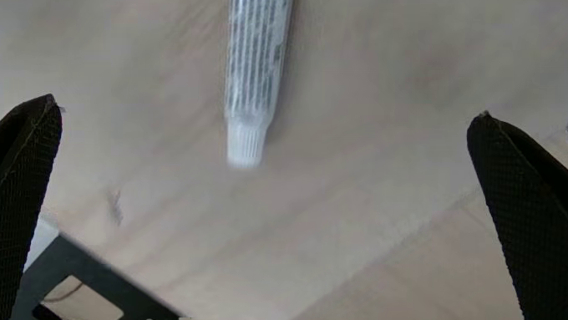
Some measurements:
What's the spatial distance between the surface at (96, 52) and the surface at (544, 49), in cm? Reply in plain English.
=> approx 10.7 centimetres
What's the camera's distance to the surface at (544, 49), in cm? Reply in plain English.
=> 13.0 centimetres from the camera.
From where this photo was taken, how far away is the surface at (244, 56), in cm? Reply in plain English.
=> Approximately 12.9 centimetres.
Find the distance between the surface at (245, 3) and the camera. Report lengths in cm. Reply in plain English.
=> 12.1 centimetres from the camera.
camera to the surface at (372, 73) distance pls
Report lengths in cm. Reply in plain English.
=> It's roughly 13.4 centimetres from the lens.
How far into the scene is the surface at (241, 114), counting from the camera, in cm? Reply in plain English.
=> It's about 13.7 centimetres away.
